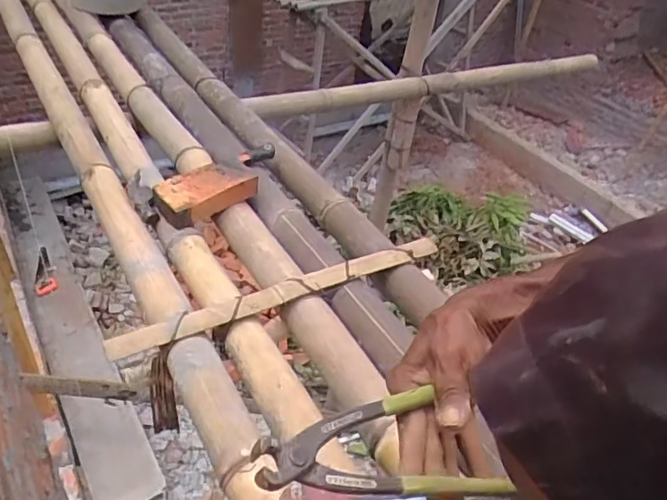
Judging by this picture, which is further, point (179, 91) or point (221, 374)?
point (179, 91)

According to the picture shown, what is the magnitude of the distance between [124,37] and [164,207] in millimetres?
955

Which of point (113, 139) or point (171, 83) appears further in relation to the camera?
point (171, 83)

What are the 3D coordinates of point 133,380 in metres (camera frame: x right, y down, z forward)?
(-0.257, 0.168, 0.701)

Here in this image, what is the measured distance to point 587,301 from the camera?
0.586 feet

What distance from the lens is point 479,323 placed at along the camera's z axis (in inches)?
18.67

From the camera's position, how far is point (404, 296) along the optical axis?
828 mm

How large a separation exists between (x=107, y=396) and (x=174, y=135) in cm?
115.5

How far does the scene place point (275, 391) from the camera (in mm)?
650

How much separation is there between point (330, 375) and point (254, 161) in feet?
1.666

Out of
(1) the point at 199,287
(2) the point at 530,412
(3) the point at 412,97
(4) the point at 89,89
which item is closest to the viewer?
(2) the point at 530,412

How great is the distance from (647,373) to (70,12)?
6.539 feet

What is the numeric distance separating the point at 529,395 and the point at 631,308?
4.0cm

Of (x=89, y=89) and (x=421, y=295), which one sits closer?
(x=421, y=295)

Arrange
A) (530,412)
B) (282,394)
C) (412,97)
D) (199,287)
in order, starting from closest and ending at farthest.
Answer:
(530,412) → (282,394) → (199,287) → (412,97)

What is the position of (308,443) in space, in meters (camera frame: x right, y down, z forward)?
(-0.017, 0.128, 0.368)

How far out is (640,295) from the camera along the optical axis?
169mm

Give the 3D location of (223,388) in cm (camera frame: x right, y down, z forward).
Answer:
(-12.7, 15.9, 63.4)

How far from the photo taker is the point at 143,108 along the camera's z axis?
3.971ft

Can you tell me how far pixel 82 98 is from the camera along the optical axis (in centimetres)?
127.4

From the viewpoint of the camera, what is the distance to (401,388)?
442mm

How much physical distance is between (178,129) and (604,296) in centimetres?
108.0

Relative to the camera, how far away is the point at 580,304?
180 mm
